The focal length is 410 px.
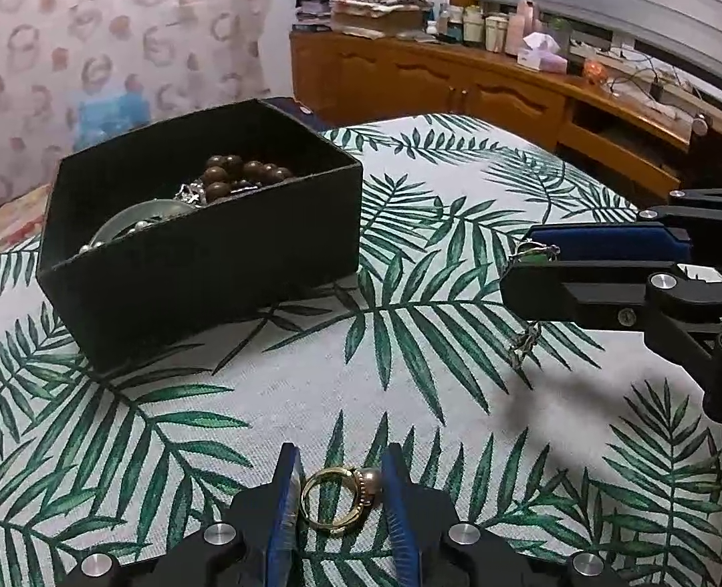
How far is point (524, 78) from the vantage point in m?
1.066

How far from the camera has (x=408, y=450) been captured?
13.0 cm

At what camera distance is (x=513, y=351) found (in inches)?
6.39

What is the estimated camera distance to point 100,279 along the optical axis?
0.397 feet

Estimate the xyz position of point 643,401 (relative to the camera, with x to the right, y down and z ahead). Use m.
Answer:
(0.127, 0.042, 0.147)

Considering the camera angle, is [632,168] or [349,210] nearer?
[349,210]

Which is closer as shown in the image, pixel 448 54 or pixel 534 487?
pixel 534 487

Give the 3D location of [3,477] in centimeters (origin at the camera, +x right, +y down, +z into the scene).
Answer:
(-14.3, 6.6, 10.4)

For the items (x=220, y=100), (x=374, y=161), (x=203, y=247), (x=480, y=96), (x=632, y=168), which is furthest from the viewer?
(x=220, y=100)

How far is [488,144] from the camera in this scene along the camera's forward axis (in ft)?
1.115

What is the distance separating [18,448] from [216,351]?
0.098 metres

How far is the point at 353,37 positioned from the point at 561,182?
1651mm

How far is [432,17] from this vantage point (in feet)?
4.957

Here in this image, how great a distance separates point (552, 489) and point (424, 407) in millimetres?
56

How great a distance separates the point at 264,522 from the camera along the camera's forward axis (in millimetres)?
77

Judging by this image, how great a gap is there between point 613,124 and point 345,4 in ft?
3.864

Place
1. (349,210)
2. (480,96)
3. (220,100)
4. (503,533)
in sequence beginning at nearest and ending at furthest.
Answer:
(503,533), (349,210), (480,96), (220,100)

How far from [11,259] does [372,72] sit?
166.3 cm

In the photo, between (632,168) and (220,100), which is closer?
(632,168)

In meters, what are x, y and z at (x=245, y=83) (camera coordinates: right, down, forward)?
(-0.568, -1.102, 1.864)

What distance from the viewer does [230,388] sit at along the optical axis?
0.145 metres

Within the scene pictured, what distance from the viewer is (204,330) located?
0.537 feet

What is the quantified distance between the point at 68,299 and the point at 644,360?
246 millimetres
